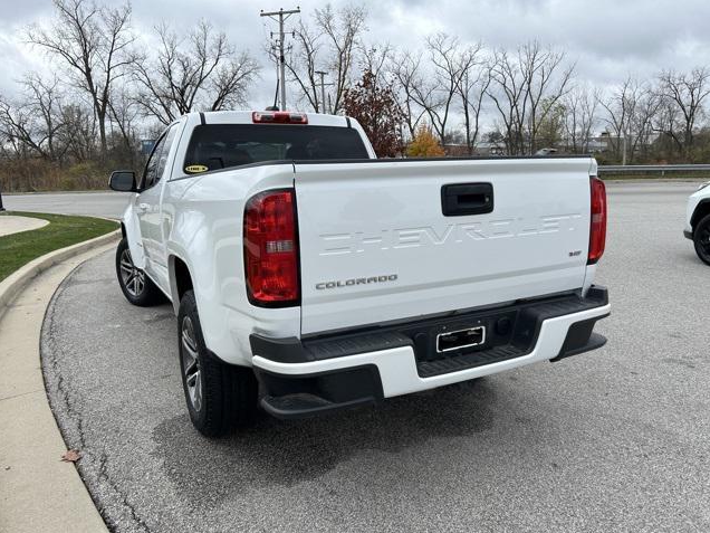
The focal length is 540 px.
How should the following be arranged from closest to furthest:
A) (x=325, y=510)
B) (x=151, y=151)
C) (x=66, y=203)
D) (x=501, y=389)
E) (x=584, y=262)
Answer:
(x=325, y=510) → (x=584, y=262) → (x=501, y=389) → (x=151, y=151) → (x=66, y=203)

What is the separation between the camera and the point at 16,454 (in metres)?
2.94

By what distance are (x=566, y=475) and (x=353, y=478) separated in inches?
41.0

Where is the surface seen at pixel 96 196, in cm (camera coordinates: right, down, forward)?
(-1516, -413, 3186)

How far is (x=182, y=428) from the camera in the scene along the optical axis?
321cm

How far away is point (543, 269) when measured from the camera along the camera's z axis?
9.38 feet

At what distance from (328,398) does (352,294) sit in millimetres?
452

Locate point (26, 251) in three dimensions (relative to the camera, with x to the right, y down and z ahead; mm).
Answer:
(-5359, -237, 8852)

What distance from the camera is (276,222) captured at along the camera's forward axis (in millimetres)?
2188

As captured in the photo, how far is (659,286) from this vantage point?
6.40 meters

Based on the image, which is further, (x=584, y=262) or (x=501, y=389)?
(x=501, y=389)

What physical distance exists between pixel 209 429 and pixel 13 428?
1282 mm

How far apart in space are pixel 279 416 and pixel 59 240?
9727 mm

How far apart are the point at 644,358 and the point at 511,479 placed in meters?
2.12

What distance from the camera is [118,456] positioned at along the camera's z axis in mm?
2911

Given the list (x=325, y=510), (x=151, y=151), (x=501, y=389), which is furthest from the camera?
(x=151, y=151)

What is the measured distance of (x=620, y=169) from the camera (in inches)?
1191

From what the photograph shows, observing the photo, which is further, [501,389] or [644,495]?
[501,389]

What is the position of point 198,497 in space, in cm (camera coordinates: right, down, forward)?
(-73, 108, 253)

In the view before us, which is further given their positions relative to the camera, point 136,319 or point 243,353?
point 136,319

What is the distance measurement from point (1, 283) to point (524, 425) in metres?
6.16

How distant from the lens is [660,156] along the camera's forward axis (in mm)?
48010

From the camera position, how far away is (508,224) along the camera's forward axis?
2678 mm
